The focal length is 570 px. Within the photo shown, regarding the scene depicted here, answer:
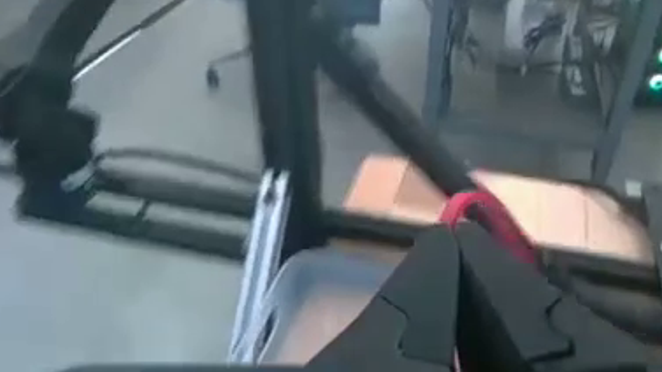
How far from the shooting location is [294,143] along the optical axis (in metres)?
0.409

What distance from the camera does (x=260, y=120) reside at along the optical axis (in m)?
0.403

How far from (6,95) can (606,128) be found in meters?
1.684

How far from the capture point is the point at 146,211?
538mm

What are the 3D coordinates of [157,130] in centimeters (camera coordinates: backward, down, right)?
(-218.2, -20.6, -63.4)

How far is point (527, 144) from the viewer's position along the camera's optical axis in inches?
76.66

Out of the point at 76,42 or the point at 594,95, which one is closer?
the point at 76,42

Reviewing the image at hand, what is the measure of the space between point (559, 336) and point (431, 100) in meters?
1.856

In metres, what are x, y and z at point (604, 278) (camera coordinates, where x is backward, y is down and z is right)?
(-0.455, 0.077, 0.228)

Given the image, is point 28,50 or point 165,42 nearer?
point 28,50

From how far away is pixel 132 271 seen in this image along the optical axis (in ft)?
5.223

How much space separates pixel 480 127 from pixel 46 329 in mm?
1408

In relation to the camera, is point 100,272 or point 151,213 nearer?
point 151,213

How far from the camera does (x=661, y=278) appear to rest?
1.460 feet

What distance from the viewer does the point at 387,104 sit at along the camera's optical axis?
38.5 centimetres

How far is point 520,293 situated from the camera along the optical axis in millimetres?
76

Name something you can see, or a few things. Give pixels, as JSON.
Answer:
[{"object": "red rubber band", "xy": [492, 221]}]

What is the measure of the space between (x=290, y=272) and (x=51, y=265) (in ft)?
4.641
